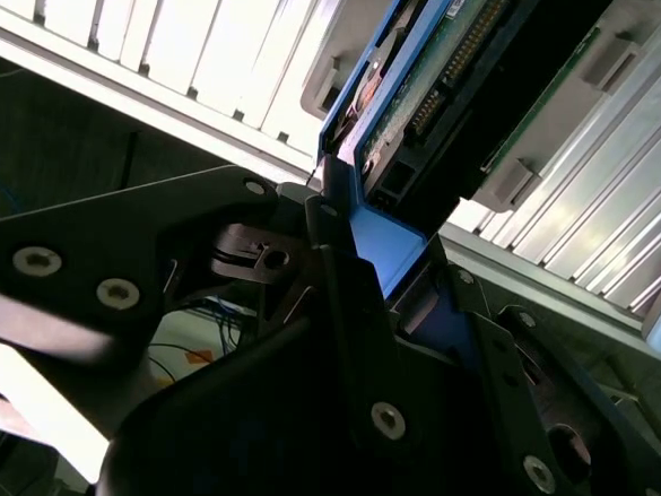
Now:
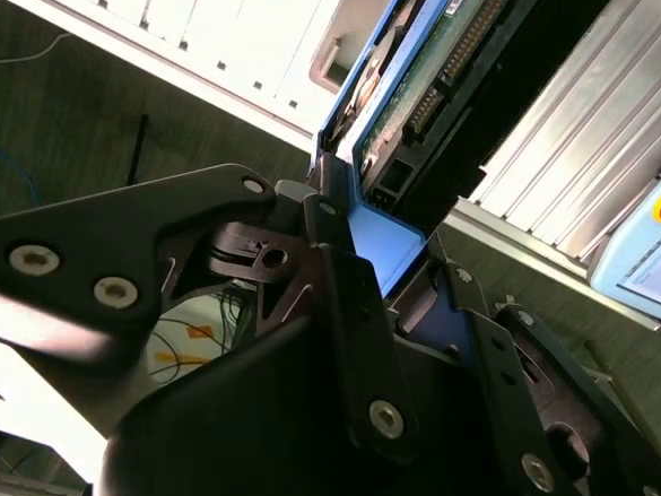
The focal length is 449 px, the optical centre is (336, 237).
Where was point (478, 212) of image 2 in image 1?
[511, 260]
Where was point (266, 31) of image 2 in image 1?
[246, 49]
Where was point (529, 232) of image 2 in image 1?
[571, 280]
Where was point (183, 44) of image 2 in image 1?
[144, 68]
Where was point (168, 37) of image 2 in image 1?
[125, 61]
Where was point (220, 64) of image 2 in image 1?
[192, 91]
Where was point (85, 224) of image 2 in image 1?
on the gripper
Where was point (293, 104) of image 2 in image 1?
[283, 137]
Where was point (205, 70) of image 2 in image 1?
[172, 99]
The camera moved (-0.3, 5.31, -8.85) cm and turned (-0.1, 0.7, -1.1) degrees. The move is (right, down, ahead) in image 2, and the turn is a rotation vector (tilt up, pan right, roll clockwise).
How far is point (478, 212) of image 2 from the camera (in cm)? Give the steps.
Match in image 1: (511, 260)
Lens distortion: small
Corrected for the turn = (511, 260) rotated by (0.1, -0.7, 1.1) degrees = (504, 262)
Disparity in y = 262 − 212 = 50 px
Pixels from centre = 262 − 237 = 25 px
Depth = (focal length × move down − pixels from centre × move ahead) / disparity = (449 × 5.31 − 25 × (-8.85)) / 50 = (2384.19 − (-221.25)) / 50 = 2605.44 / 50 = 52.1 cm
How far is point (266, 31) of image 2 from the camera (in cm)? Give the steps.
Match in image 1: (246, 49)
Lens distortion: small
Corrected for the turn = (246, 49) rotated by (0.1, -0.7, 1.1) degrees = (244, 46)
Disparity in x = 244 − 266 = -22 px
Pixels from centre = 244 − 336 = -92 px
Depth = (focal length × move right − pixels from centre × move ahead) / disparity = (449 × (-0.3) − (-92) × (-8.85)) / (-22) = (-134.7 − 814.2) / (-22) = -948.9 / (-22) = 43.1 cm
